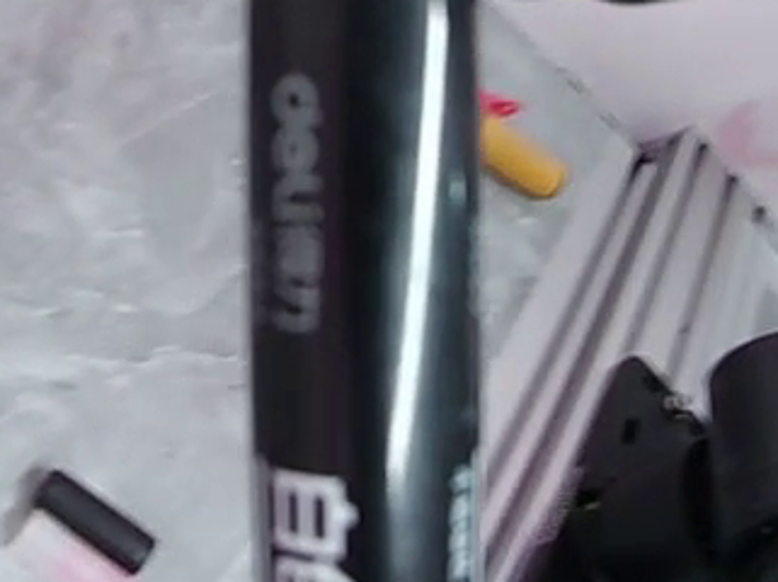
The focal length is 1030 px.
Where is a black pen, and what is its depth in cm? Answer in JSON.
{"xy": [369, 221], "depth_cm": 5.4}
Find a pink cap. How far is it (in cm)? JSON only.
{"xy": [73, 534], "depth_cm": 27.6}
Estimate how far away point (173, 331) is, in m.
0.34
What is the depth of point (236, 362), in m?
0.35
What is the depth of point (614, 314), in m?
0.49
